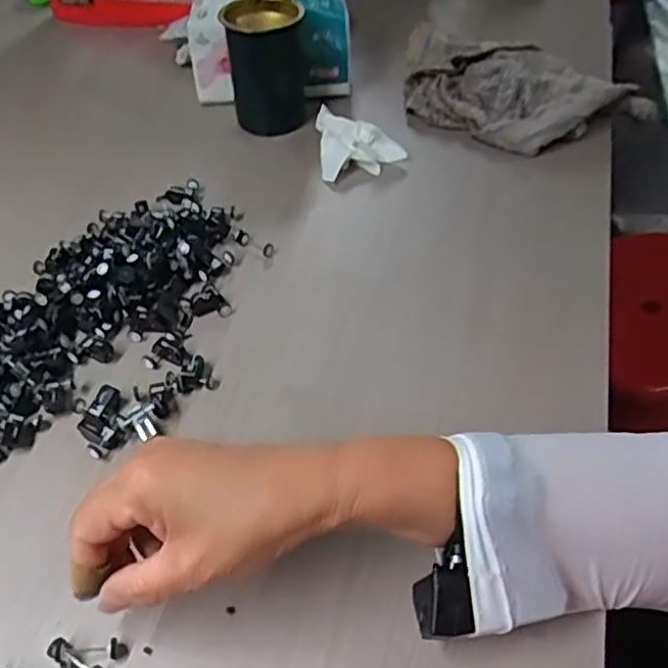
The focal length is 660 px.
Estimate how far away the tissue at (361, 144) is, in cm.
63.1
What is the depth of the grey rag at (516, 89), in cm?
64.6
